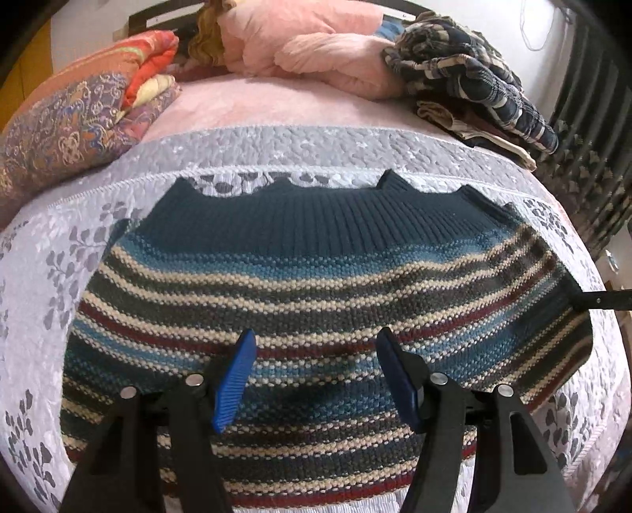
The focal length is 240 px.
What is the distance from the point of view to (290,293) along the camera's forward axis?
0.164m

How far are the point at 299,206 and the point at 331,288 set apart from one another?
91 mm

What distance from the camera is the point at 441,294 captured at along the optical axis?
163mm

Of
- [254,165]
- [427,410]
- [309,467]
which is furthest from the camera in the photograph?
[254,165]

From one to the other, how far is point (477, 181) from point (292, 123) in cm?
35.3

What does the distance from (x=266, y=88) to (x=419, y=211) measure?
60.0cm

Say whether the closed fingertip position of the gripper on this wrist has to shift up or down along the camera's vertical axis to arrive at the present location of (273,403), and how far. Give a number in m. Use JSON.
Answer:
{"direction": "down", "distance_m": 0.045}

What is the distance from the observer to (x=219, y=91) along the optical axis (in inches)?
20.78

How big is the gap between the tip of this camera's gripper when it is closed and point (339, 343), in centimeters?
2.4

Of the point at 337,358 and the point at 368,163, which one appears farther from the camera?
the point at 368,163

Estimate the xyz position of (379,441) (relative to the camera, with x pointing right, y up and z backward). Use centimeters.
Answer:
(3.9, -10.7, -11.8)

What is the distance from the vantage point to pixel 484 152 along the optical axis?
0.446 m

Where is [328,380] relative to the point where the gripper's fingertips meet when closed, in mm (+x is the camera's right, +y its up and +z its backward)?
(8, -32, -2)

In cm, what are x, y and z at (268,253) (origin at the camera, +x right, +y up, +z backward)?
(-3.5, 1.1, -18.0)

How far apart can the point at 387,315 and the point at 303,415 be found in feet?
0.277

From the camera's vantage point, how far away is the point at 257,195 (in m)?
0.236

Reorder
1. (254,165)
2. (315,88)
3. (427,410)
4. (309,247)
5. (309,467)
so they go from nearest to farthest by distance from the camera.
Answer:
(427,410)
(309,467)
(309,247)
(254,165)
(315,88)

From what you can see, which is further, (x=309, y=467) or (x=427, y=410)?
(x=309, y=467)

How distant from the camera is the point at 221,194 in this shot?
0.259 meters

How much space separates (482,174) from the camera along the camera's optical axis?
362 millimetres

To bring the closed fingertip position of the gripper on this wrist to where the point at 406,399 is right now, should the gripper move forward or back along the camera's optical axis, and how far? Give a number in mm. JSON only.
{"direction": "back", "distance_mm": 59}

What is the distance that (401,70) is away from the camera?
0.420m

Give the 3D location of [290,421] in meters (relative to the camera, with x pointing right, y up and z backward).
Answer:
(-0.015, -0.091, -0.123)

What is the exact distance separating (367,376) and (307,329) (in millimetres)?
48

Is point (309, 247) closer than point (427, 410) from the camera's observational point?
No

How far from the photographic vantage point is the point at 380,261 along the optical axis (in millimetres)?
181

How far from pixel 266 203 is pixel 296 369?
0.504 feet
